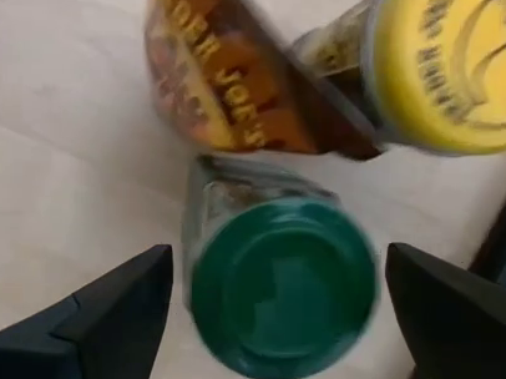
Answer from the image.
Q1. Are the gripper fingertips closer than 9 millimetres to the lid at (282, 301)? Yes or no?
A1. No

